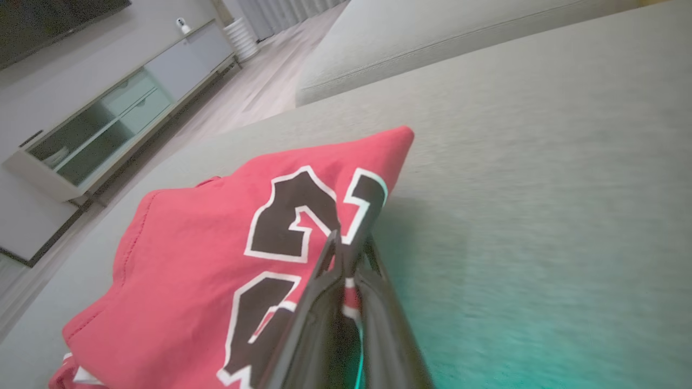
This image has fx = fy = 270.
For the log: distance between pixel (530, 32) and pixel (195, 74) (millimetres)? A rough figure will do.
Close to 2702 mm.
distance camera pixel (54, 261)
Measure in millimetres. A rough figure will do.
Somewhere near 1452 mm.
Estimate the camera's range to pixel (195, 74). Measure in millimetres. A rough figure will do.
About 2310 mm from the camera.
distance from camera to pixel (530, 32) (millimetres)? A rough figure will do.
Looks like 351 mm.
distance from camera to pixel (545, 246) (millimetres)? A rough figure will do.
Approximately 102 mm.
